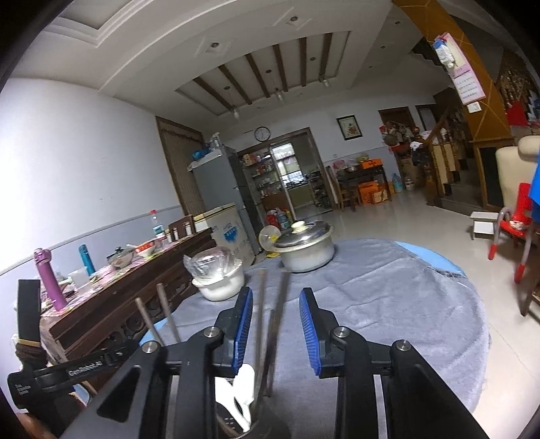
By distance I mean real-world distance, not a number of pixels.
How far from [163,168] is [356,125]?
164.31 inches

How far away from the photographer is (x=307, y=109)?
4105 millimetres

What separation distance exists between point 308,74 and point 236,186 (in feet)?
8.386

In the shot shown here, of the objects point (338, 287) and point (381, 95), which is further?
point (381, 95)

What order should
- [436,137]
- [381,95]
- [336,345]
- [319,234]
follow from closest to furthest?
[336,345], [319,234], [436,137], [381,95]

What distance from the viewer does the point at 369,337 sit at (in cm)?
28.9

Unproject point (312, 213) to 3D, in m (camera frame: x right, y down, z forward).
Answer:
(0.915, -0.590, 4.868)

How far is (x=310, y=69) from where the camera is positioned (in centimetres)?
272.9

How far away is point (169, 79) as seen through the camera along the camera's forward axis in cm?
174.8

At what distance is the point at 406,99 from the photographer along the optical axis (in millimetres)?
3564

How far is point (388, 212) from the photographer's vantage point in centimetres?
293.6

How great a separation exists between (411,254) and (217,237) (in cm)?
179.4

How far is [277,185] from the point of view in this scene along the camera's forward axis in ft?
15.956

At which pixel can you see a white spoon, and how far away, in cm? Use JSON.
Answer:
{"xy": [245, 388], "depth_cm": 16.8}

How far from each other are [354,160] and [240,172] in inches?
102.77

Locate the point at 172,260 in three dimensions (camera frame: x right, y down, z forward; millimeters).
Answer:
(-408, 91, 766)

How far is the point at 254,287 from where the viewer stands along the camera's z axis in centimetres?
66.3

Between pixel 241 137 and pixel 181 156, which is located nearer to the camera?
pixel 181 156
